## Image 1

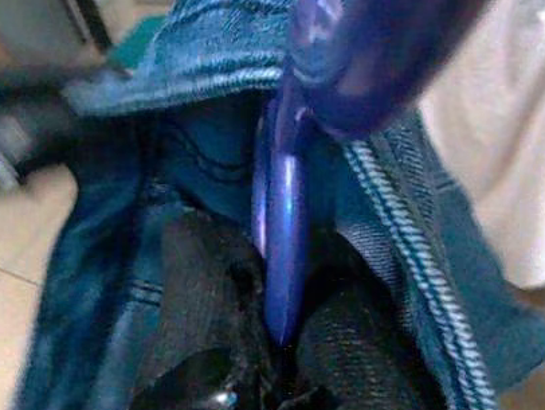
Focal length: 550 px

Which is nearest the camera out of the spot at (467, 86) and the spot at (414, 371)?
The spot at (414, 371)
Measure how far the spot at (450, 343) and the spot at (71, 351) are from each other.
4.7 inches
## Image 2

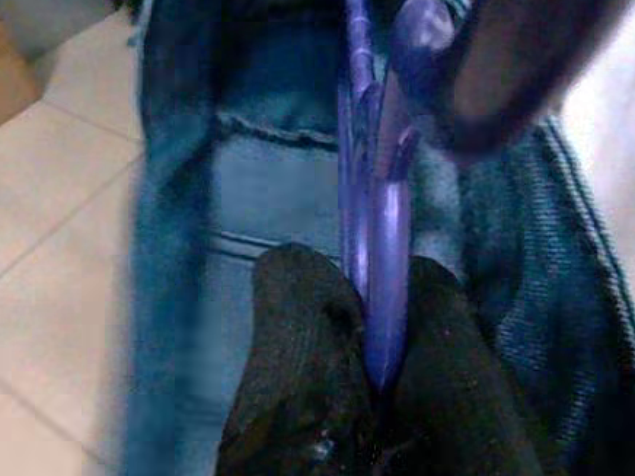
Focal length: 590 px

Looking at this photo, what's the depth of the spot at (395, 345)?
2.8 inches
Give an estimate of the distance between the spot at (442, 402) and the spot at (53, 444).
36.3 inches
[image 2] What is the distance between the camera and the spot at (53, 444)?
33.4 inches
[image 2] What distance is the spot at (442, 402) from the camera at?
2.6 inches
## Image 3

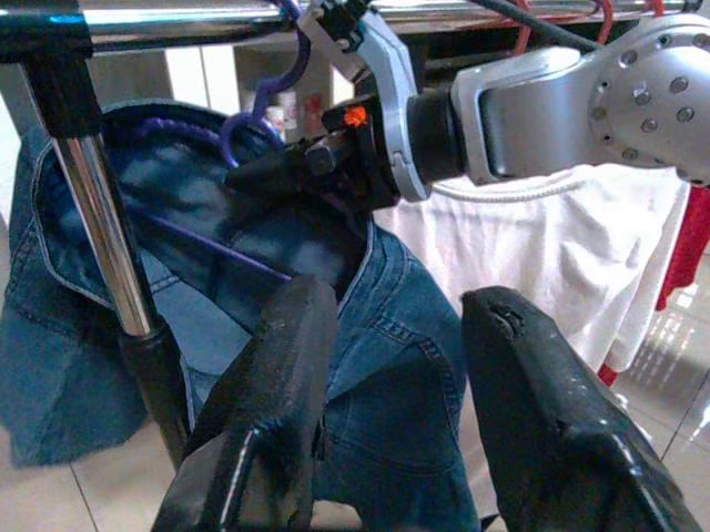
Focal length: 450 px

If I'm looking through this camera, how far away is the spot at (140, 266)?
9.7 inches
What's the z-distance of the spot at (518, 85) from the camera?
7.7 inches
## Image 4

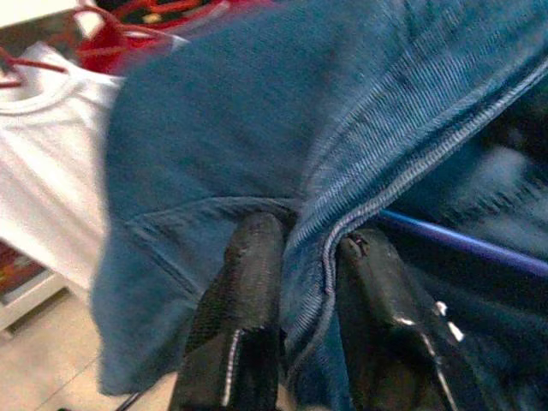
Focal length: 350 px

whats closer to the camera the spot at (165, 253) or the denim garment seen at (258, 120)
The denim garment seen at (258, 120)
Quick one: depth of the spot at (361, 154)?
3.3 inches
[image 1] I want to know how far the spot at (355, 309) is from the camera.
2.6 inches
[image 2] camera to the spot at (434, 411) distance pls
2.6 inches
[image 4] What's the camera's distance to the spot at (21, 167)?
18.0 inches
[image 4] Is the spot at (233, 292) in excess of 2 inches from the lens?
Yes
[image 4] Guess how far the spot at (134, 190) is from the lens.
4.7 inches
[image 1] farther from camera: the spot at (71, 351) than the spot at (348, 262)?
Yes
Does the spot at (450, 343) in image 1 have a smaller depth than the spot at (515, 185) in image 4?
Yes
